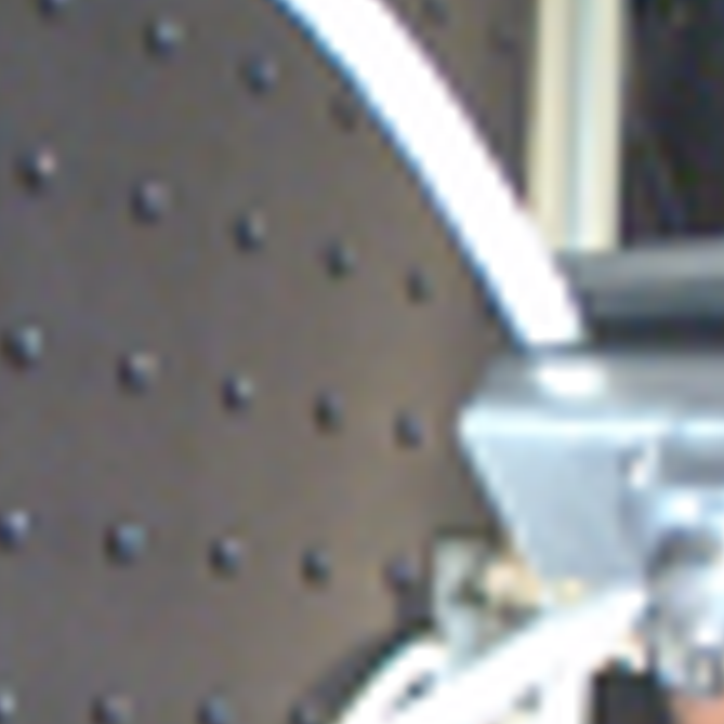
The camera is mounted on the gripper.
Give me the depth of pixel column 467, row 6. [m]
0.335
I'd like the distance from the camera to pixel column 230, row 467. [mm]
285
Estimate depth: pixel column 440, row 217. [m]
0.328
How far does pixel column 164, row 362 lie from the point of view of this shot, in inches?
10.8
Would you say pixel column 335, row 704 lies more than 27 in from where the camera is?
no
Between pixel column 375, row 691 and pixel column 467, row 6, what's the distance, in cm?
12.6
